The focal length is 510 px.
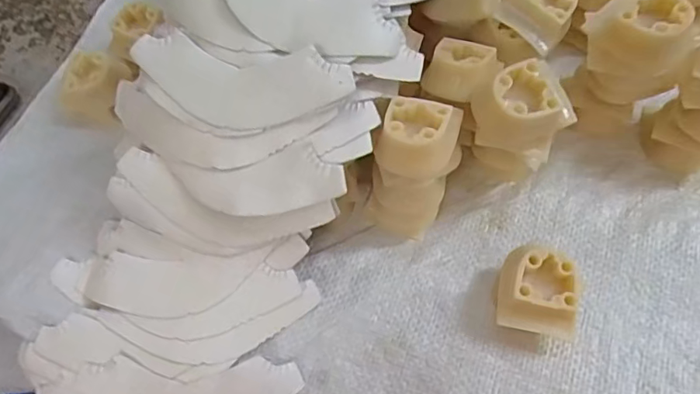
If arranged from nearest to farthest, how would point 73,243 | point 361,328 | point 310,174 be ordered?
point 310,174 → point 361,328 → point 73,243

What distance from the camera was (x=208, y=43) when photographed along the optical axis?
0.257m

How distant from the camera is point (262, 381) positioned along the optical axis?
0.845 feet

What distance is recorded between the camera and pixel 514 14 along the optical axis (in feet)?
0.936

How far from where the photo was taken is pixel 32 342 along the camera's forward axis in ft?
0.903

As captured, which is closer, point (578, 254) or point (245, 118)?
point (245, 118)

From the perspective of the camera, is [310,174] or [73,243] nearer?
[310,174]

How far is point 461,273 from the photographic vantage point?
0.285m

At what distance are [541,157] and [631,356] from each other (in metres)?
0.112

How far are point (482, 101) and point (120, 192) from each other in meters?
0.198

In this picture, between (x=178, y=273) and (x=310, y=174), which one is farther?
(x=178, y=273)

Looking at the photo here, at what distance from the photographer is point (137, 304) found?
272 millimetres

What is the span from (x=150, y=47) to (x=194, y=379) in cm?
17.4

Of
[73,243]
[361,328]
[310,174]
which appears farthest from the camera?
[73,243]

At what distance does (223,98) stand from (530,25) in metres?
0.173

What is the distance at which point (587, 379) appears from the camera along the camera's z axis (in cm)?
25.6

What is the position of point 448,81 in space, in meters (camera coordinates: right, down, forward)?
(0.053, -0.062, 0.272)

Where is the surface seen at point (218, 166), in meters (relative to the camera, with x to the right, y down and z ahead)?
(-0.067, -0.016, 0.257)

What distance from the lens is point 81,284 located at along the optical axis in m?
0.287

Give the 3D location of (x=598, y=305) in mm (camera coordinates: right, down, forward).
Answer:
(134, 58, 274)

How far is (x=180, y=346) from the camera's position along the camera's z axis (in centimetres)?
26.4

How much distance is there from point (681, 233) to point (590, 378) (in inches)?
4.03
